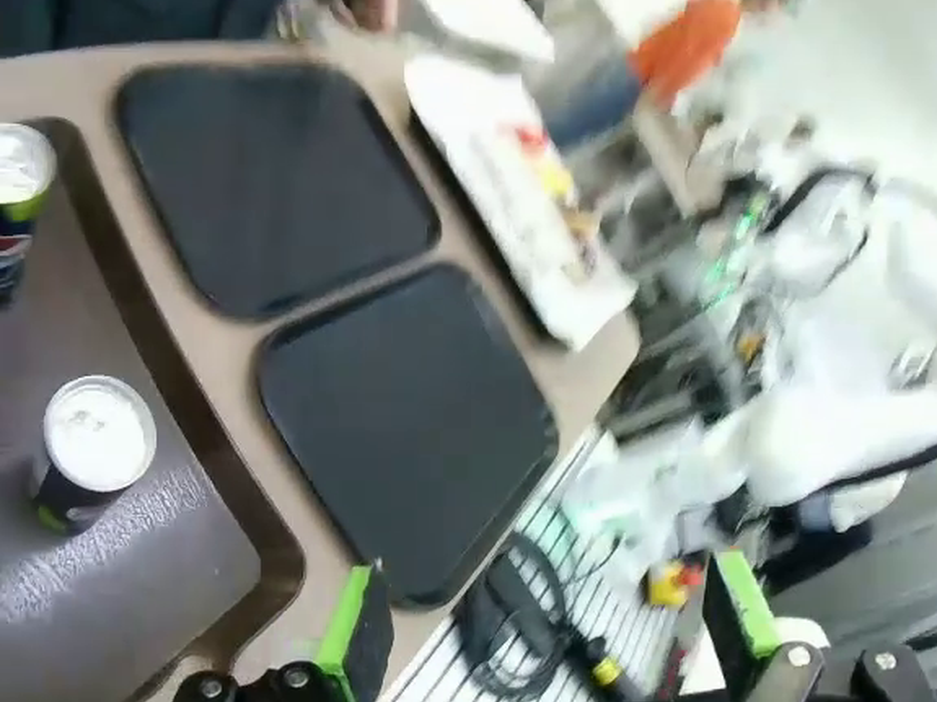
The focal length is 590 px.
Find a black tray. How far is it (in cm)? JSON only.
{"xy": [408, 408], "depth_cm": 52.8}
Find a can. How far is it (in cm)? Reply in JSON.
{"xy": [100, 425], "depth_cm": 20.4}
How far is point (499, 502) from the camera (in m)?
0.58
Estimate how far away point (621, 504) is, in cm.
95.1
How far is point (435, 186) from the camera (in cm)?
69.7
